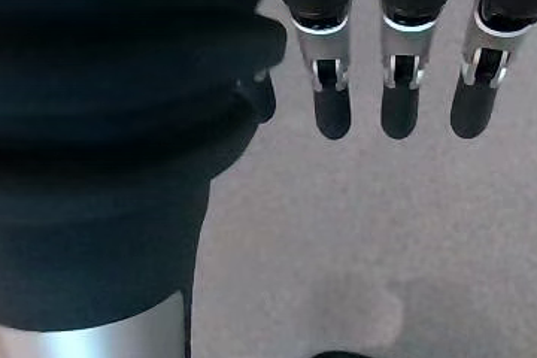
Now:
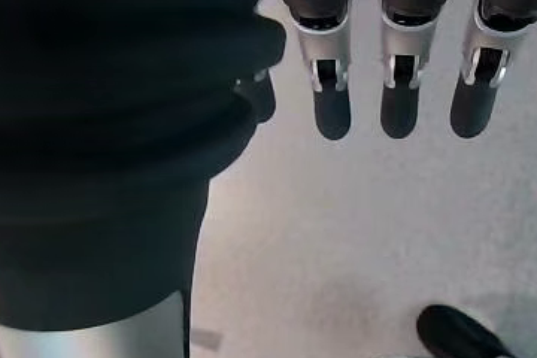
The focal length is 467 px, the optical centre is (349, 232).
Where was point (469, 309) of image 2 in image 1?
[356, 341]
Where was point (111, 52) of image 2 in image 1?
on the gripper
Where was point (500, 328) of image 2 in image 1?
[393, 353]
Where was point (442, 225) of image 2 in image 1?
[308, 257]
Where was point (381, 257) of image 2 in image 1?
[248, 308]
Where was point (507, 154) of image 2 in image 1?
[357, 167]
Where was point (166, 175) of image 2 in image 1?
on the gripper
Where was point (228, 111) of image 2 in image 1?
on the gripper
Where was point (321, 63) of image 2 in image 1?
on the gripper
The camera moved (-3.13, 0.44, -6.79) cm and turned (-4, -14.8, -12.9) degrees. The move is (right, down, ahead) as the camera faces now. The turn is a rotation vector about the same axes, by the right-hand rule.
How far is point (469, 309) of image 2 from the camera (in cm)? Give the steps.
Match in image 1: (356, 341)
Lens distortion: small
Corrected for the turn = (356, 341) rotated by (4, 14.8, 12.9) degrees = (456, 323)
Disparity in y = 323 − 309 = 14 px
Pixels from centre = 323 − 232 = 91 px
Depth = (focal length × move down − pixels from centre × move ahead) ÷ disparity = (467 × 0.44 − 91 × (-6.79)) ÷ 14 = (205.48 − (-617.89)) ÷ 14 = 823.37 ÷ 14 = 58.8 cm
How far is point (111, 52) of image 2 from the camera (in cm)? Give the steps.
Match in image 1: it moves with the camera, so can't triangulate
Estimated depth ≈ 6.1 cm
